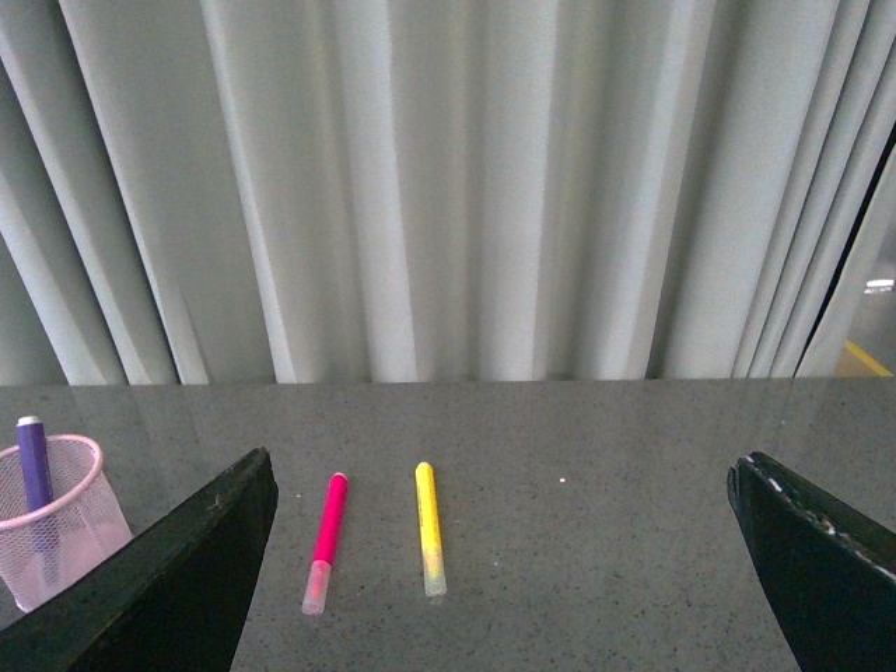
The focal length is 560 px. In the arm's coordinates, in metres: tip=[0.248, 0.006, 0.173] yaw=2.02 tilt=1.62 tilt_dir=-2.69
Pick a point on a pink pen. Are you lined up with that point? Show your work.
Pink pen: pixel (328, 539)
Where the gripper would land if it went straight down: below the picture
Offset right in the picture ≈ -0.112 m
Offset up in the picture ≈ 0.243 m
Picture right, in the arm's axes = (cos(yaw), sin(yaw)) = (cos(2.02), sin(2.02)) = (-0.434, 0.901)
Picture up, in the arm's axes = (-sin(yaw), cos(yaw)) = (-0.901, -0.434)
Move = offset right * picture right + offset up * picture up = -0.112 * (-0.434, 0.901) + 0.243 * (-0.901, -0.434) = (-0.170, -0.206) m
New position = tip + move = (0.248, 0.006) + (-0.170, -0.206) = (0.078, -0.200) m
Length of the move = sqrt((-0.170)^2 + (-0.206)^2) = 0.267 m
Lined up (within 0.02 m)? 0.267 >= 0.02, so no
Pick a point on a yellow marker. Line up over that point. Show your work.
Yellow marker: pixel (430, 524)
Where the gripper would land if it went straight down: below the picture
Offset right in the picture ≈ -0.031 m
Offset up in the picture ≈ 0.260 m
Picture right, in the arm's axes = (cos(yaw), sin(yaw)) = (cos(2.02), sin(2.02)) = (-0.434, 0.901)
Picture up, in the arm's axes = (-sin(yaw), cos(yaw)) = (-0.901, -0.434)
Move = offset right * picture right + offset up * picture up = -0.031 * (-0.434, 0.901) + 0.260 * (-0.901, -0.434) = (-0.221, -0.141) m
New position = tip + move = (0.248, 0.006) + (-0.221, -0.141) = (0.027, -0.135) m
Length of the move = sqrt((-0.221)^2 + (-0.141)^2) = 0.262 m
Already lined up (within 0.02 m)? 0.262 >= 0.02, so no
